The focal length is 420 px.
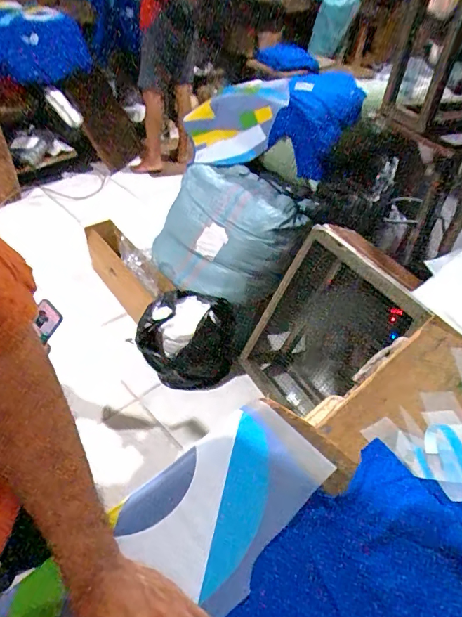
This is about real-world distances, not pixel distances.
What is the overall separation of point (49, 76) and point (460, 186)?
7.310ft

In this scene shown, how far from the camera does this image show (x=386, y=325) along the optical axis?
1331 millimetres

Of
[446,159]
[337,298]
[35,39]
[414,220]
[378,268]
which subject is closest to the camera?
[378,268]

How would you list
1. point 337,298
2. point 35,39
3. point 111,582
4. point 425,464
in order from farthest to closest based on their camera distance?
point 35,39 → point 337,298 → point 425,464 → point 111,582

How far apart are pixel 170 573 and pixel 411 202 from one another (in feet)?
6.248

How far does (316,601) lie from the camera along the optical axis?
0.436 metres

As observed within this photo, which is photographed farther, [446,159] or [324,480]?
[446,159]

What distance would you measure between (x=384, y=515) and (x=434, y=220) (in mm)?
1779

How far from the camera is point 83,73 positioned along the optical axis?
2503 mm

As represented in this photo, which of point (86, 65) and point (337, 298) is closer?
point (337, 298)

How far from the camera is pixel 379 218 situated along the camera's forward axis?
196.7 centimetres

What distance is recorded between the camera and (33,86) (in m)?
2.400

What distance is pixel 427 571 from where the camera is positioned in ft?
1.460

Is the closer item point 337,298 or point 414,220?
point 337,298

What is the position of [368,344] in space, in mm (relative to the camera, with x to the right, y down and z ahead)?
(457, 120, 1406)

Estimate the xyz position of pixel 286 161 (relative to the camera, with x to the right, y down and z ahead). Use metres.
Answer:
(0.203, -0.535, 1.538)

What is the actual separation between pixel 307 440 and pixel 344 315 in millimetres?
926

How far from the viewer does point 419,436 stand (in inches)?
23.48

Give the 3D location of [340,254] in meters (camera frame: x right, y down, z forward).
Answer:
(0.324, -0.159, 1.247)

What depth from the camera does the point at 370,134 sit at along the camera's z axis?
1.635 metres

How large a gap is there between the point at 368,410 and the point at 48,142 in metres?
2.603

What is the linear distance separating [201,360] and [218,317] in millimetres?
163

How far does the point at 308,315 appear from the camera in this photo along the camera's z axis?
4.923 feet
